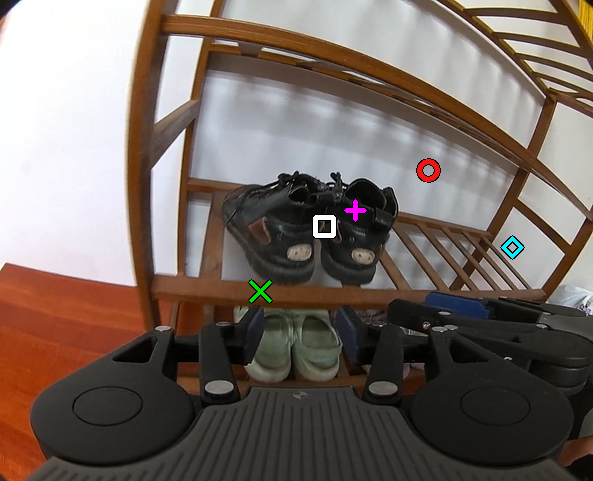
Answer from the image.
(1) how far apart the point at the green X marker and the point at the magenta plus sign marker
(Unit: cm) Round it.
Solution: ~11 cm
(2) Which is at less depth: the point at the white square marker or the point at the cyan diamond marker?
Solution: Closer: the point at the white square marker
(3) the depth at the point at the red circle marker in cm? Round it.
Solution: Around 46 cm.
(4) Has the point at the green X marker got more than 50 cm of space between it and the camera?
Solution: no
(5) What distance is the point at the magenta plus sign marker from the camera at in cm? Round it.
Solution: I'd estimate 25 cm.
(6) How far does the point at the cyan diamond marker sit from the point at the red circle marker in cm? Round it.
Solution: Just about 48 cm.
